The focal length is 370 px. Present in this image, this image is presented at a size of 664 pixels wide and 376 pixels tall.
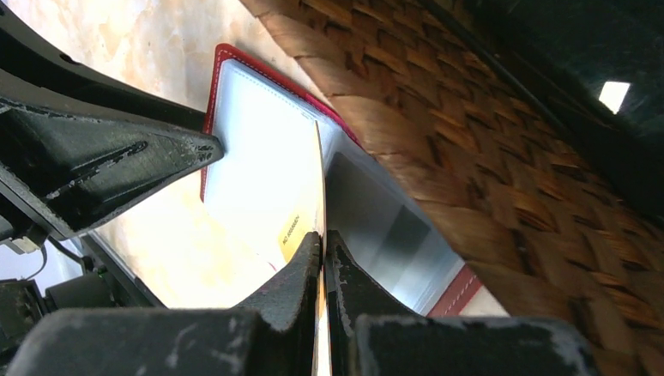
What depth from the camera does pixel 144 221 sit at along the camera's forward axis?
0.343 m

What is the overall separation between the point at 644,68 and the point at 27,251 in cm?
23.7

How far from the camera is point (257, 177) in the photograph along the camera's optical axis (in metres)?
0.186

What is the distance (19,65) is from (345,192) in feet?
0.532

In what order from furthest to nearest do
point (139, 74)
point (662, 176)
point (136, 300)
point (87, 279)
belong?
point (87, 279), point (136, 300), point (139, 74), point (662, 176)

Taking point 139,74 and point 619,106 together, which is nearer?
point 619,106

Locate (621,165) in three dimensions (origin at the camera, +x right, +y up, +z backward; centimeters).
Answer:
(7.3, 0.6, -9.2)

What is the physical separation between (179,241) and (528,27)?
0.921 feet

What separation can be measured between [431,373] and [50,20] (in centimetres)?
49.9

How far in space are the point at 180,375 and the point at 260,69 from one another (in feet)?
0.540

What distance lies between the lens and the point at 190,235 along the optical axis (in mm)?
284

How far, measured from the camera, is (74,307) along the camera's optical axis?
398 mm

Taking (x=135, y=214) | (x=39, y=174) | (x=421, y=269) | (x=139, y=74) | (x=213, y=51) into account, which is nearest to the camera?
(x=421, y=269)

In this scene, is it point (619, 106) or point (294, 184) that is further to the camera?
point (294, 184)

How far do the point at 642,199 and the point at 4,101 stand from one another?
0.696ft

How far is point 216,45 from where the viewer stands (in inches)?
7.72

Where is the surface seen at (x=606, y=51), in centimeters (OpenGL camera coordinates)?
(6.7, 3.4, -9.0)

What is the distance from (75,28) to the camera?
13.31 inches

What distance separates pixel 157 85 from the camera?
258 millimetres

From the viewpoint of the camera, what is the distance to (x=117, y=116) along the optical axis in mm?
166

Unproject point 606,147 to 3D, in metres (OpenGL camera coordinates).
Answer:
(0.070, 0.010, -0.093)

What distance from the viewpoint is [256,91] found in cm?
17.0

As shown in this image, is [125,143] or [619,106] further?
[125,143]
